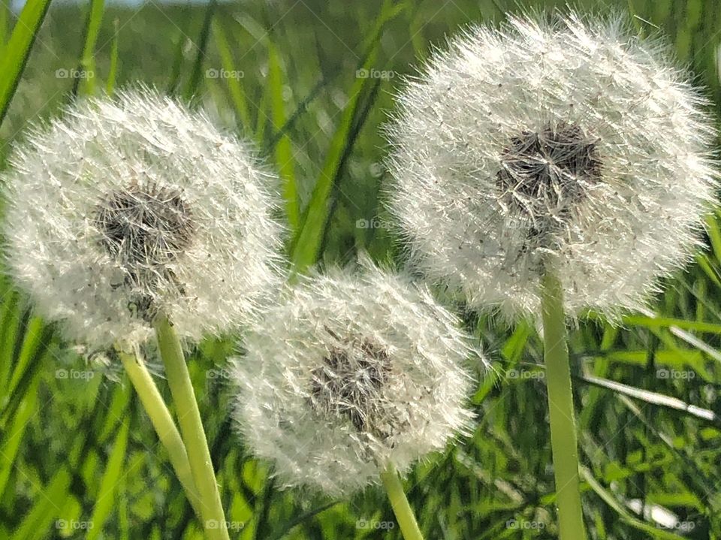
Operator: Does a 3cm opening suffice to grasp the small dandelion puffball at 139,220 across its width?
(A) No (B) Yes
Robot: A
Operator: I'd like to know the width of the dark seed center at 145,233. I need it in centimetres.
Robot: 1.5cm.
Operator: Distance between the green stem at 162,423 and the dark seed center at 145,233 please
(A) 2.0cm (B) 3.5cm (C) 1.1cm
Robot: B
Operator: What would you say the width of the green stem at 162,423 is in centimetres?
Robot: 0.3cm.
